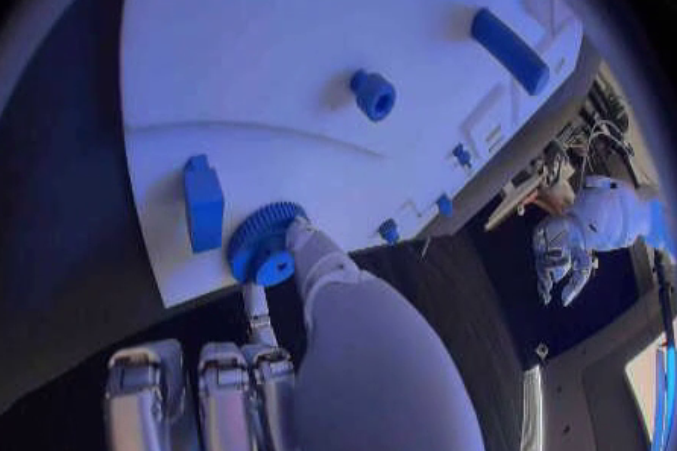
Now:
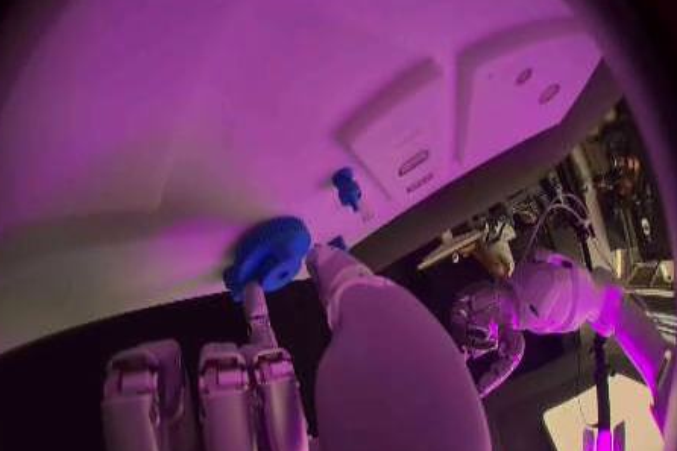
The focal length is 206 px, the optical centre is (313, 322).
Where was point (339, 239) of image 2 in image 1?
[444, 195]
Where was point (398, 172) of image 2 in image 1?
[485, 141]
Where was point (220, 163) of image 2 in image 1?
[419, 144]
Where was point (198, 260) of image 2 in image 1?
[377, 211]
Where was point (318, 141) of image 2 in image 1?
[453, 131]
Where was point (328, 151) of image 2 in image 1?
[456, 135]
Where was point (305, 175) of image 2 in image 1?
[443, 150]
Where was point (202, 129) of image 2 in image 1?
[422, 127]
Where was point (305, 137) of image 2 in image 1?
[450, 130]
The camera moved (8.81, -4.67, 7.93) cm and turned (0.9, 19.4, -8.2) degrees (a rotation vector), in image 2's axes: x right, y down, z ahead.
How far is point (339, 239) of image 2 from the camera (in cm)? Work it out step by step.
Match in image 1: (444, 195)
Lens distortion: too large to triangulate
Depth: about 20.8 cm
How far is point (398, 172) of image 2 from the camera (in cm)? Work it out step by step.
Match in image 1: (485, 141)
Lens distortion: too large to triangulate
Depth: about 11.7 cm
